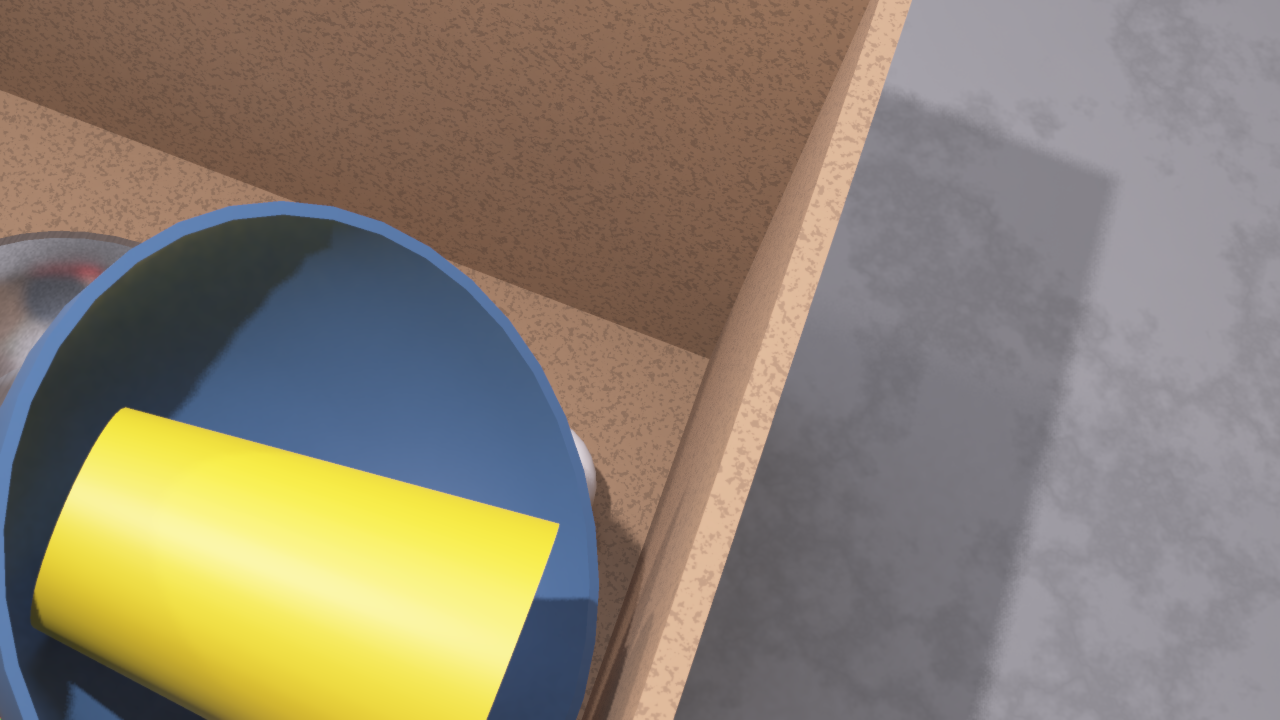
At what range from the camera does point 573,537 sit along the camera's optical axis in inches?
22.08

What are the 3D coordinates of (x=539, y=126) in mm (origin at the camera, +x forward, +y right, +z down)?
(671, -28, -66)

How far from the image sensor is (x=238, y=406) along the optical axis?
1.825 feet

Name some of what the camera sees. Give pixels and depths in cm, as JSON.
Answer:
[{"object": "cup", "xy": [284, 580], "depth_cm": 47.5}]

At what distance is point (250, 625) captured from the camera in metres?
0.47

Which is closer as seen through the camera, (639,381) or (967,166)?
(639,381)

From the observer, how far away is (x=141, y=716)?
0.53 metres

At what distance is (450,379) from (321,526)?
9.1 cm

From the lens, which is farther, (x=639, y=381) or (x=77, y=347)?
(x=639, y=381)

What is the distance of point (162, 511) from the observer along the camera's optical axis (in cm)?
47.8

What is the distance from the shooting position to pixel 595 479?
68.6 cm

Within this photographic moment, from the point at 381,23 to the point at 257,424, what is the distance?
0.14 metres

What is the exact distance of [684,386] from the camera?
0.74 meters

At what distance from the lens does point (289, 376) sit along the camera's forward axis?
0.56 m

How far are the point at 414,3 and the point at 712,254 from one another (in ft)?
0.39

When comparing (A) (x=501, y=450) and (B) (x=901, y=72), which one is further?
(B) (x=901, y=72)

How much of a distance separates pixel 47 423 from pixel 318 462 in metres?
0.06

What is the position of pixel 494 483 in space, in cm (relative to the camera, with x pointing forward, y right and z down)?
(57.0, -3.5, 3.0)
